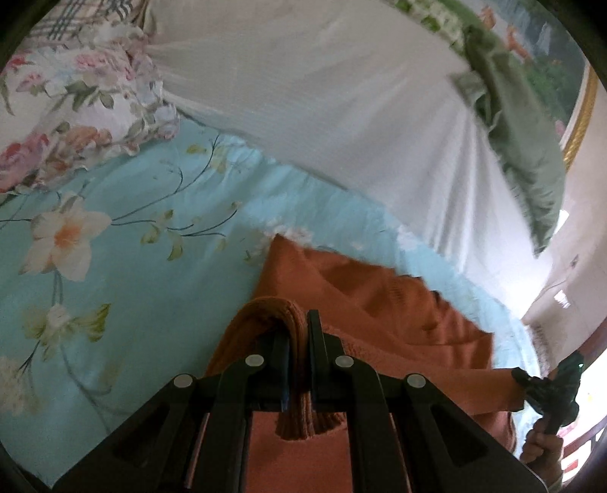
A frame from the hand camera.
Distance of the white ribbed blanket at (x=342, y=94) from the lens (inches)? 12.2
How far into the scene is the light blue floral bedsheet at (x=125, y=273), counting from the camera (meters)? 0.164
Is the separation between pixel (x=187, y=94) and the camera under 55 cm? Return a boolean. True
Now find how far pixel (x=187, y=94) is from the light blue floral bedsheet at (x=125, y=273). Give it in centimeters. 32.8
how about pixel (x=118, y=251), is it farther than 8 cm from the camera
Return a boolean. True
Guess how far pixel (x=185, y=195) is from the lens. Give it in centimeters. 24.5
